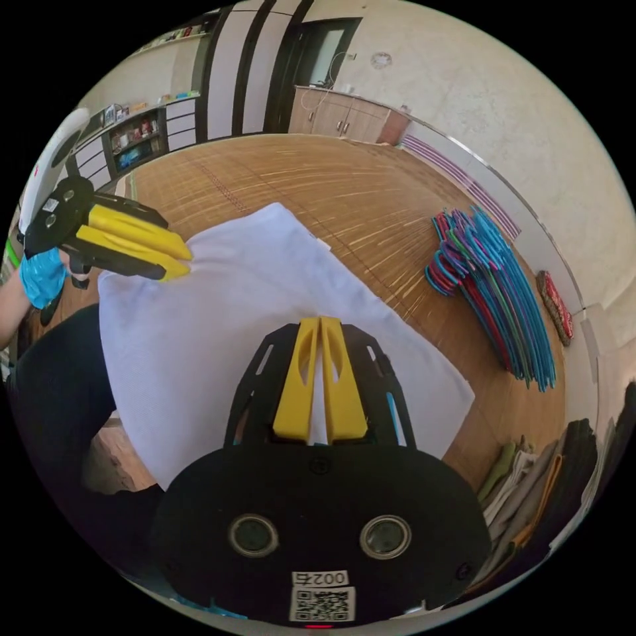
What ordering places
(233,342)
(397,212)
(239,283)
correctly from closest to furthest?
1. (233,342)
2. (239,283)
3. (397,212)

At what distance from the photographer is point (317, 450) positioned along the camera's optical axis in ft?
0.159

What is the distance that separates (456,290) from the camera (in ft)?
1.157

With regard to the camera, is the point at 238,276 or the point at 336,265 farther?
the point at 336,265

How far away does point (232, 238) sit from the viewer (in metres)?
0.223

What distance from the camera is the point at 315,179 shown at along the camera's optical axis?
399 mm

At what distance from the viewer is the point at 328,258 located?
24.7 centimetres

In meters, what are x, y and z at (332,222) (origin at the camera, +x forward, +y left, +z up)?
(0.325, -0.024, 0.191)

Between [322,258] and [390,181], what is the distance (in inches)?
24.13

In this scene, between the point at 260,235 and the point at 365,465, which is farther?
the point at 260,235

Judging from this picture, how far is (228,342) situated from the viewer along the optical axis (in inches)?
6.42

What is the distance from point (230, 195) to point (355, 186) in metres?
0.337

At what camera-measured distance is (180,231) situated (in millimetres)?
234

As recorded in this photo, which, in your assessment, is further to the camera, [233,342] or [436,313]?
[436,313]

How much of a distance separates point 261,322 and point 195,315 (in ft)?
0.227

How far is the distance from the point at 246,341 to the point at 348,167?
68.3 centimetres

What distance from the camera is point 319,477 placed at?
1.63 inches

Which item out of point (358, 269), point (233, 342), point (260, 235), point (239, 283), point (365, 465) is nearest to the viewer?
point (365, 465)

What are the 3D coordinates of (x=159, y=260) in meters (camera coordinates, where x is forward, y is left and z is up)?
(0.154, 0.178, 0.069)

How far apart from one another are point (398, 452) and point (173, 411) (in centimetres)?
17.5

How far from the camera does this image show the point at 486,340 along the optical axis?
1.056ft

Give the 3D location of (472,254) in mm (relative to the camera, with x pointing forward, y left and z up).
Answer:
(214, -232, 103)

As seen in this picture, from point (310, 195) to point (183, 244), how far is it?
29.0 cm
